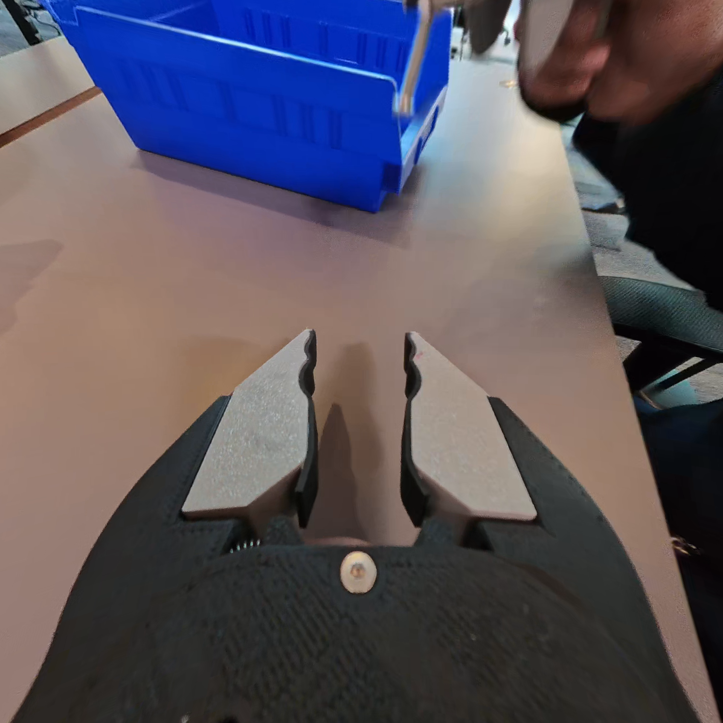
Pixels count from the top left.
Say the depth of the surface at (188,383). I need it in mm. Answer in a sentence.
From where the picture was taken, the surface at (188,383) is about 185 mm away.

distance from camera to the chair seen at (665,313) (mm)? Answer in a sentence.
The distance between the lens and the chair seen at (665,313) is 340 mm.

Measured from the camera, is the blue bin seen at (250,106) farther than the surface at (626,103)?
yep

